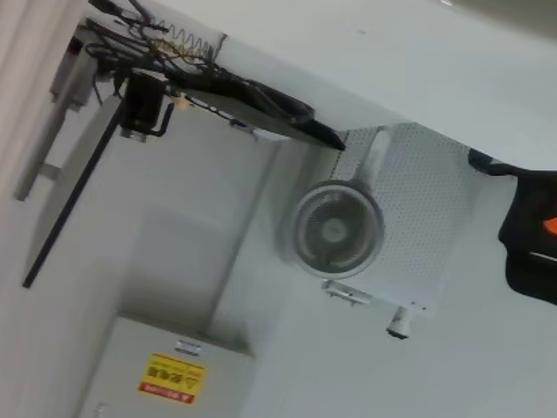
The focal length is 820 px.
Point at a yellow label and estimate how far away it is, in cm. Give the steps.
Position in the image: (169, 378)
Edges: (145, 370), (200, 388)
Size in the image = sqrt((200 - 145)^2 + (388 - 370)^2) = 58 px
Actual size ≈ 16.6 cm
Depth = focal length * actual size / size in the image = 820 * 16.6 / 58 = 234.7 cm
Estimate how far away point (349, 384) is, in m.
2.588
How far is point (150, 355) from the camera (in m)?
2.395
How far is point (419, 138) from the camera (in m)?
2.377
